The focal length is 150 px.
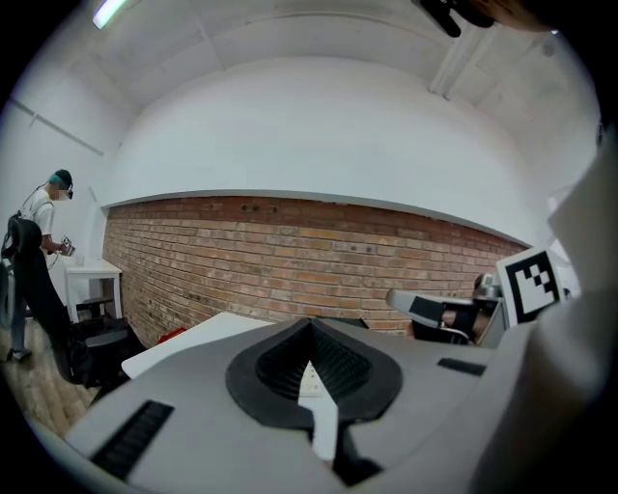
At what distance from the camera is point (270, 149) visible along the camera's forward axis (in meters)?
0.682

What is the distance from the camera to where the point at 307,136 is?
679 mm

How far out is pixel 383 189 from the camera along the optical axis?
63.7 centimetres

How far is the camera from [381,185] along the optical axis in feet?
2.095

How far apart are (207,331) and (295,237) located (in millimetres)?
627

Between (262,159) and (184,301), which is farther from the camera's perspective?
(184,301)

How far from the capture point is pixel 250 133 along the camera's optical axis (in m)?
0.701

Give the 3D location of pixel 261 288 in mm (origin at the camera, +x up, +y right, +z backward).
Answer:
(-222, -258, -755)

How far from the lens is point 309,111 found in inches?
27.52

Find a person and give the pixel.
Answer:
(34, 254)

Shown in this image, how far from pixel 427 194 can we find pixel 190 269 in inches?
57.56

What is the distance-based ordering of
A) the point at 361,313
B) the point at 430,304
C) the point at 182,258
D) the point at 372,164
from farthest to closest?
the point at 182,258
the point at 361,313
the point at 372,164
the point at 430,304

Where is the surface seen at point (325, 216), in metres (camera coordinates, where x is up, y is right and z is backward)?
(0.168, 0.093, -0.781)

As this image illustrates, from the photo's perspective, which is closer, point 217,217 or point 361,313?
point 361,313

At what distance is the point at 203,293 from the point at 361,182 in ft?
3.582

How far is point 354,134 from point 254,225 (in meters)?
0.763

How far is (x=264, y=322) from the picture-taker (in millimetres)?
714

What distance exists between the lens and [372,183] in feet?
2.104
